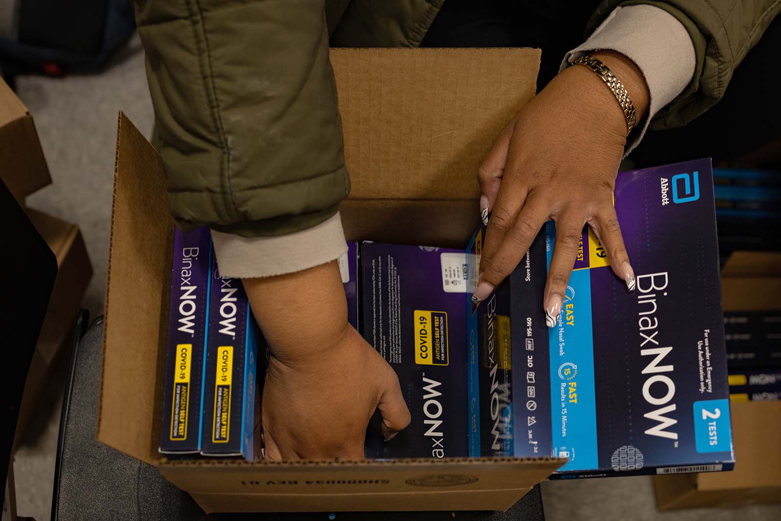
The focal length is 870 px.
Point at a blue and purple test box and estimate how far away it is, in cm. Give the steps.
Pixel: (629, 340)
Edge pixels: (594, 476), (669, 166)
Span in pixels = sqrt((669 - 594)^2 + (476 - 166)^2) = 319 px
Actual span ≈ 20.1 cm
Distance from the camera = focal length * actual span / span in pixels = 870 * 20.1 / 319 = 54.8 cm
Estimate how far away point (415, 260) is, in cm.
68.4
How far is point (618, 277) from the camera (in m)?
0.566
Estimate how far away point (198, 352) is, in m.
0.551
